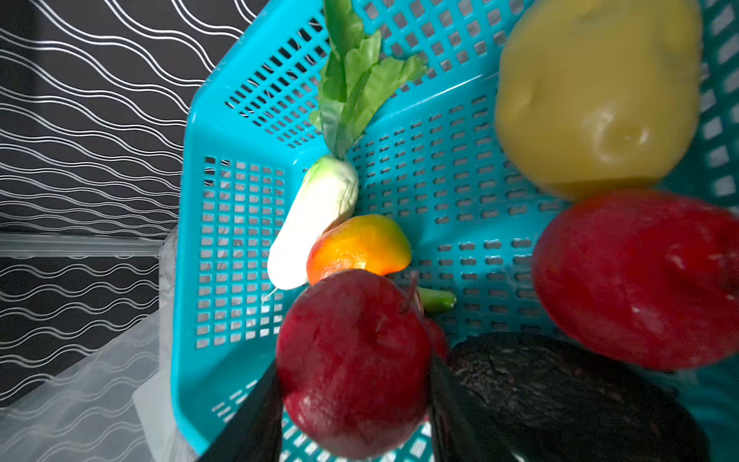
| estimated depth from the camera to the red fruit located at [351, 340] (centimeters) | 7.9 |
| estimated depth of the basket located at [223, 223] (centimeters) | 25.4 |
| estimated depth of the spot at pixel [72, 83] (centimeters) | 30.4 |
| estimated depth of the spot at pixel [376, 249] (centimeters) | 17.4 |
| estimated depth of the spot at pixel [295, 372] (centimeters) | 7.9 |
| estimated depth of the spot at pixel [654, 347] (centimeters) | 8.0 |
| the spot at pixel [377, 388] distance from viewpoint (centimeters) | 7.5 |
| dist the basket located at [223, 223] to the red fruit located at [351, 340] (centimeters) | 22.0 |
